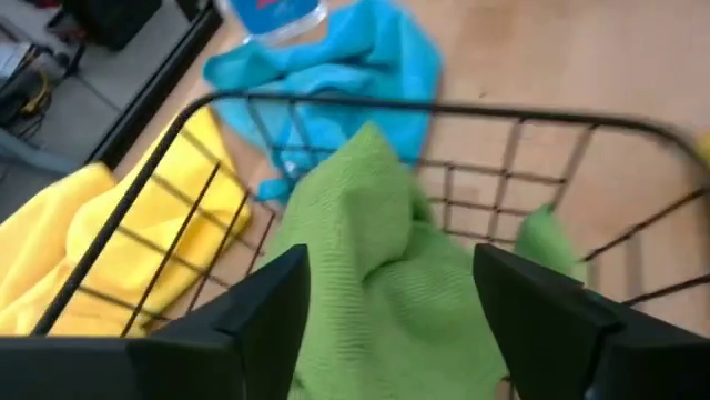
Suppose the lens faces south horizontally: is the yellow towel at pixel 48,233 more to the east or west of the image centre?
[A] west
[B] east
[B] east
Does the yellow towel at pixel 48,233 appear somewhere other than left of the photo's centre?
[A] yes
[B] no
[B] no
